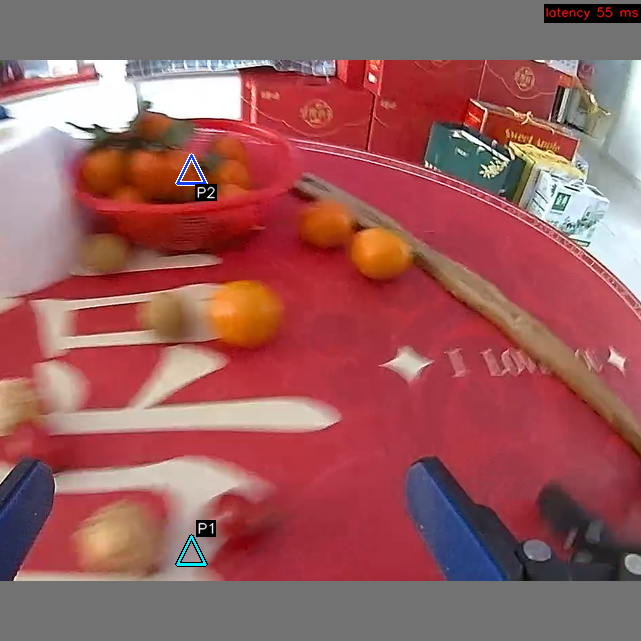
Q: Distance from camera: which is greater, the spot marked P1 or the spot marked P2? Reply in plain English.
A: Of the spot marked P1 and the spot marked P2, the more remote from the camera is the spot marked P2.
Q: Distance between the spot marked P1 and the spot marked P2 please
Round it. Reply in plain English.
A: From the spot marked P1 to the spot marked P2 it is 21 cm.
